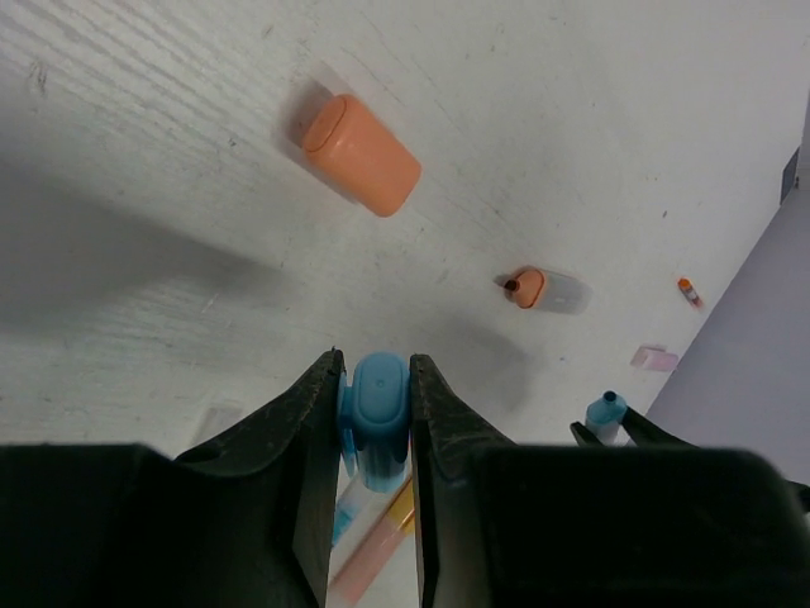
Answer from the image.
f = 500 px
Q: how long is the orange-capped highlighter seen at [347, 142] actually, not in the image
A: 3.9 centimeters end to end.
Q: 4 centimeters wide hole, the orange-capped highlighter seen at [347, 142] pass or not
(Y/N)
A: Y
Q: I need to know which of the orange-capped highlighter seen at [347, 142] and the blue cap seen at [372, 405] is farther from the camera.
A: My answer is the orange-capped highlighter.
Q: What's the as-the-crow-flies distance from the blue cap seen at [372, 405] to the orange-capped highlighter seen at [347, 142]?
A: ~7.7 centimeters
